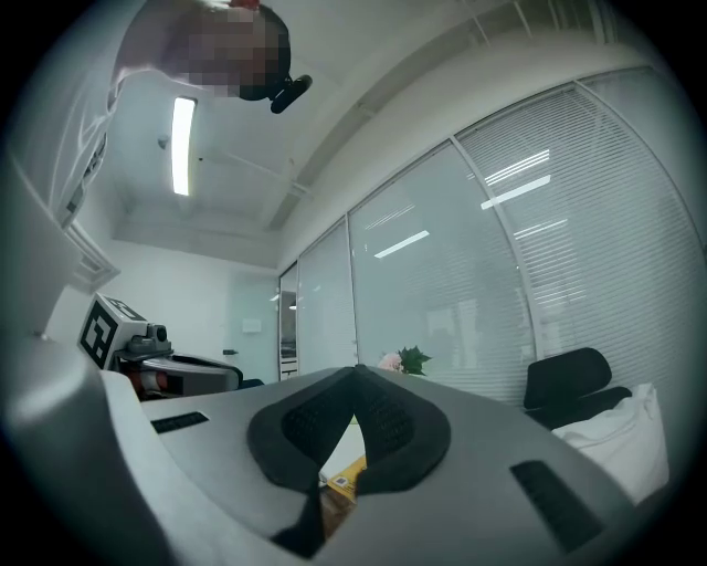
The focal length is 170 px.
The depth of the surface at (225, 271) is 2.3 metres.
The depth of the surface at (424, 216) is 0.9 metres.
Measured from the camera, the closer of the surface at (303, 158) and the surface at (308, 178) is the surface at (303, 158).
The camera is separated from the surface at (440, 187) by 0.9 metres.
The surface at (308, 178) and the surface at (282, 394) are 2.8 metres apart.
